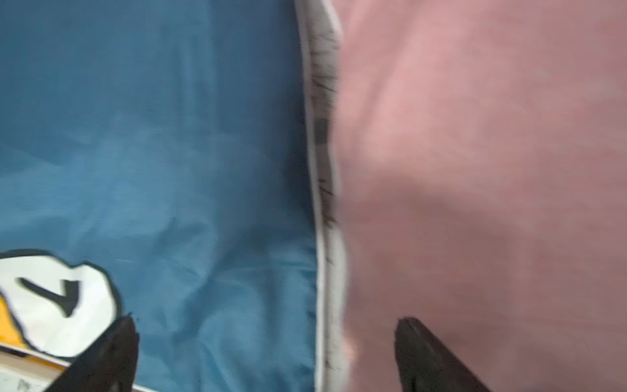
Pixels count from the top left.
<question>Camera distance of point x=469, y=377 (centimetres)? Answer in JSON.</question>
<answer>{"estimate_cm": 8.2}</answer>
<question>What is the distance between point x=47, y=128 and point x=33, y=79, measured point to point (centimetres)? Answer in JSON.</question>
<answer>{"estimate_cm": 2.6}</answer>
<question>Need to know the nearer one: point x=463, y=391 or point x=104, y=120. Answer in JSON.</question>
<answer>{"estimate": "point x=463, y=391"}</answer>
